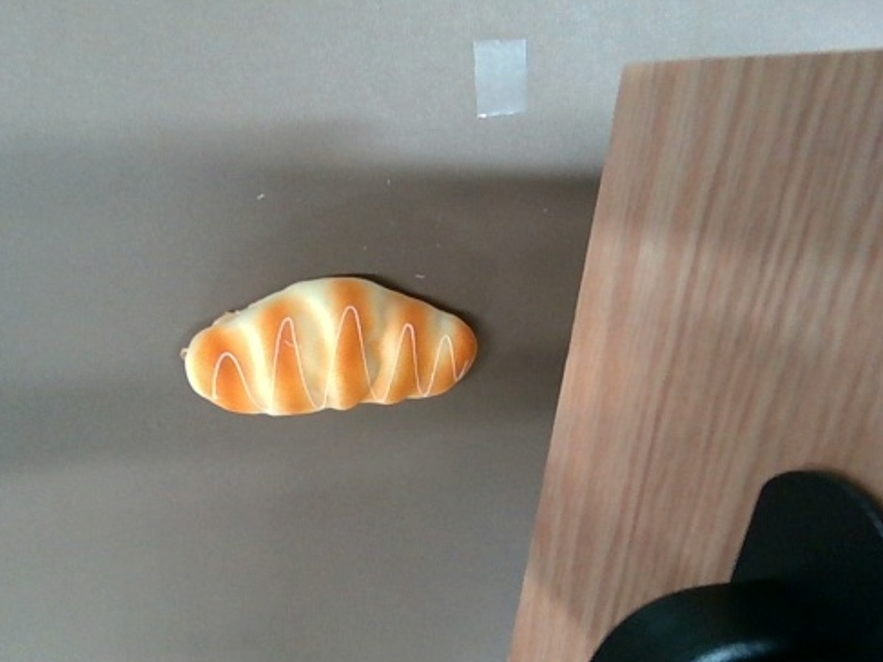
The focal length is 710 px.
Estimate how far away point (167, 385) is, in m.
0.34
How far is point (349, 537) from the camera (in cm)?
40.0
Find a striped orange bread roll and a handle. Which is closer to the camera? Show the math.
Striped orange bread roll: at (330, 349), depth: about 31.1 cm
Handle: at (824, 555), depth: about 11.2 cm
Compare the depths: 11.2 < 31.1
Closer: handle
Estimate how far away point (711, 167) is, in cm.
13.8
